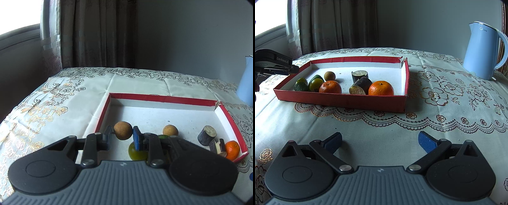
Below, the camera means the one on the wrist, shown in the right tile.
- the spot at <360, 96> or the floral tablecloth at <437, 98> farther away: The floral tablecloth at <437, 98>.
- the spot at <394, 35> or the spot at <323, 96> farther away: The spot at <394, 35>.
- the spot at <462, 43> or the spot at <462, 65> farther away: The spot at <462, 43>.
- the spot at <307, 103> or the spot at <437, 30> farther away: The spot at <437, 30>.
